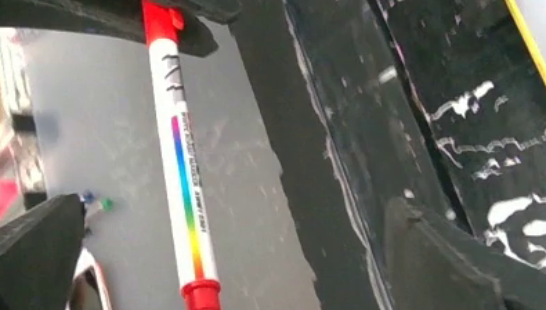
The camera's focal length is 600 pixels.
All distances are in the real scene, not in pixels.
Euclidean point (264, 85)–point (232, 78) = 3.9 cm
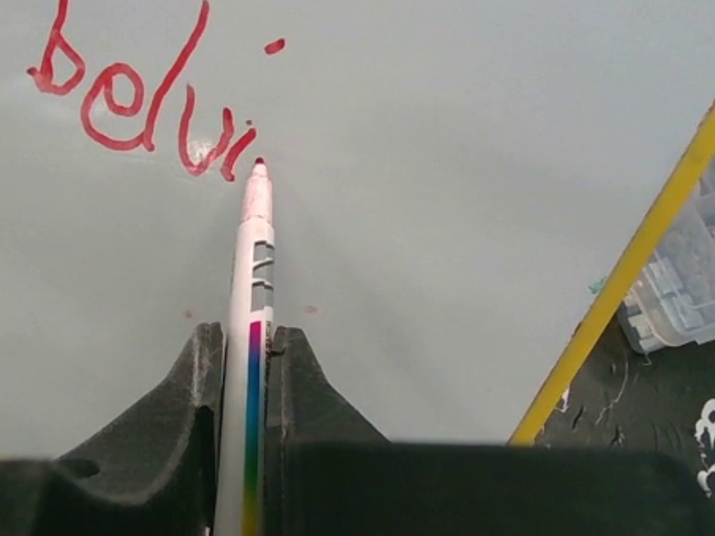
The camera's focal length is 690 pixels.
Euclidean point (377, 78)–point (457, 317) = 7.2 cm
